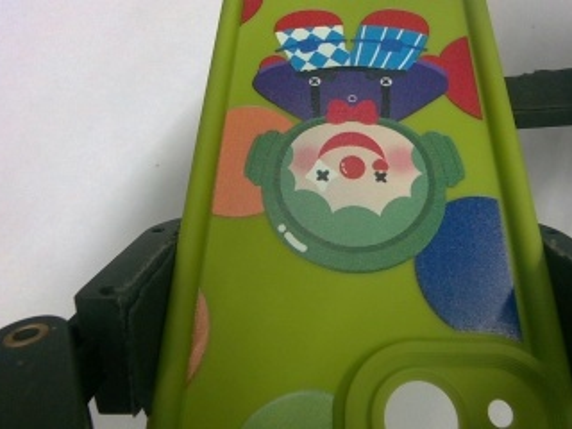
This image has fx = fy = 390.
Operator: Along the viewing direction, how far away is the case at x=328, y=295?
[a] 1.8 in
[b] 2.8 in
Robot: [b] 2.8 in
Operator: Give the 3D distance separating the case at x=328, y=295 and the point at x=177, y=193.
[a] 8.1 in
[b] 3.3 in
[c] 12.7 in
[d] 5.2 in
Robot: [d] 5.2 in
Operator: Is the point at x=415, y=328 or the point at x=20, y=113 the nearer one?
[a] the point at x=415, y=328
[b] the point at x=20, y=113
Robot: [a] the point at x=415, y=328
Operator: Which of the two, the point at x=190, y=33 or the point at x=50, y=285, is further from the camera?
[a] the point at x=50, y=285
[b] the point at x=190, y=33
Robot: [b] the point at x=190, y=33
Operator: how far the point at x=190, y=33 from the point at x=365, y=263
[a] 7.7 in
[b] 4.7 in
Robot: [a] 7.7 in
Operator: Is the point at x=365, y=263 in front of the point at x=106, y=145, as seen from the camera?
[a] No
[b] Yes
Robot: [b] Yes
